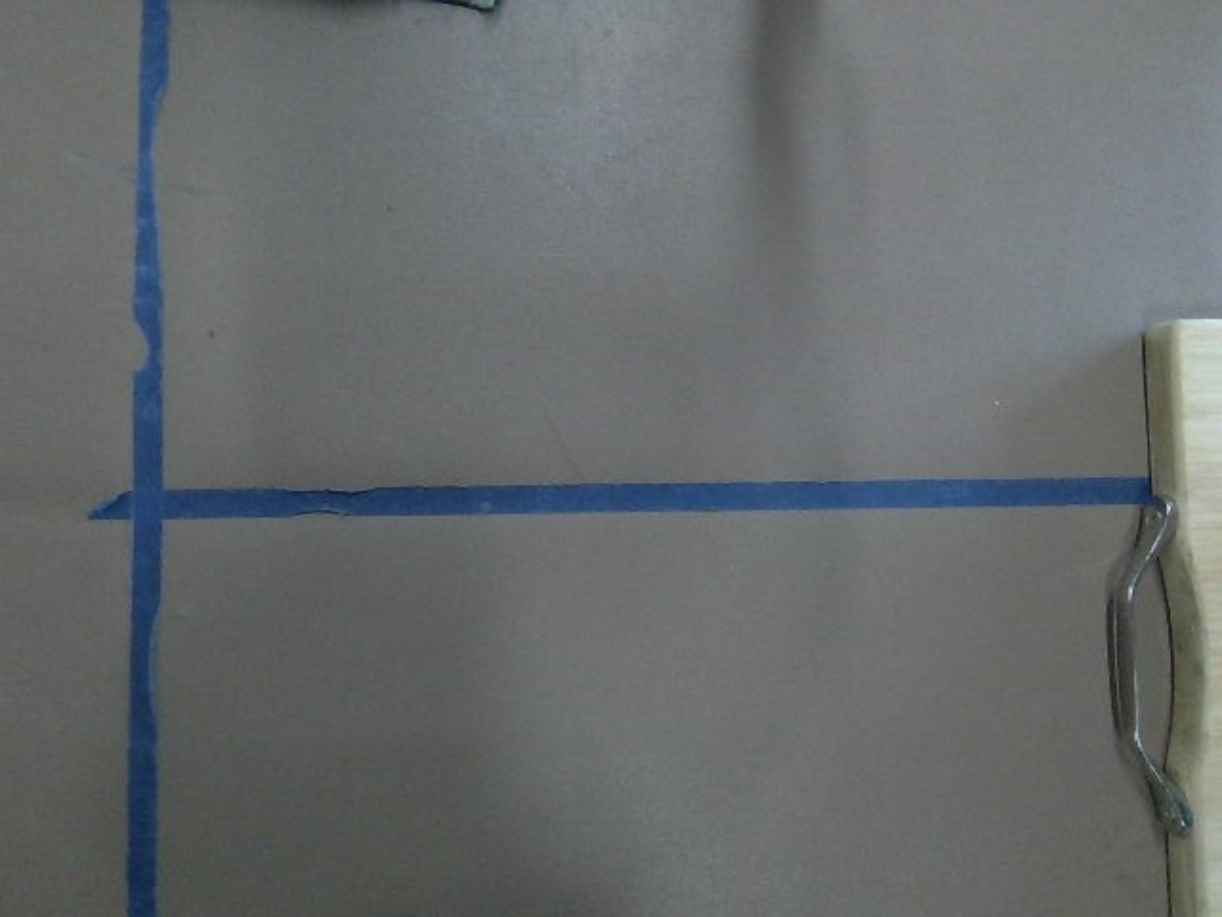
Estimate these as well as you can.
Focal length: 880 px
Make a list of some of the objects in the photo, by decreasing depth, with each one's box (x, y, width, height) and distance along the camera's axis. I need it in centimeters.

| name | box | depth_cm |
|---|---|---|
| blue tape | [90, 478, 1061, 42] | 32.0 |
| blue tape | [128, 0, 42, 917] | 29.8 |

